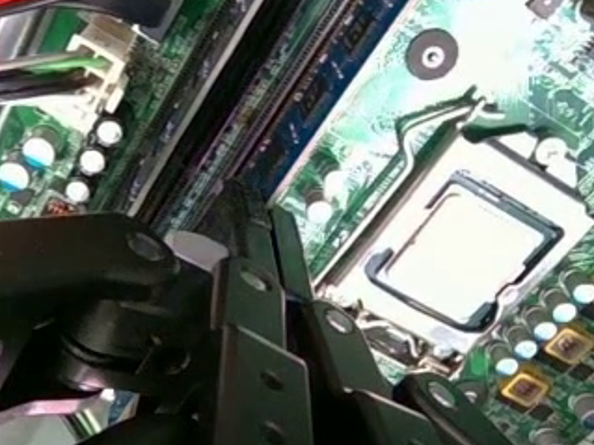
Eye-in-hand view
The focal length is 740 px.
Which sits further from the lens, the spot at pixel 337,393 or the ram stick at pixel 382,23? the ram stick at pixel 382,23
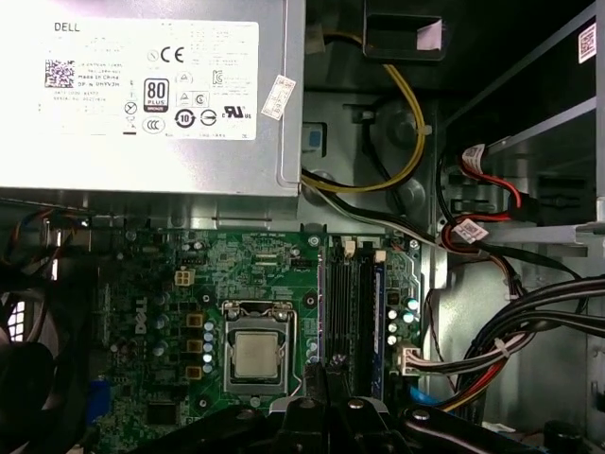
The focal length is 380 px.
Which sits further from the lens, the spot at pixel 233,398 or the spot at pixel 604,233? the spot at pixel 233,398
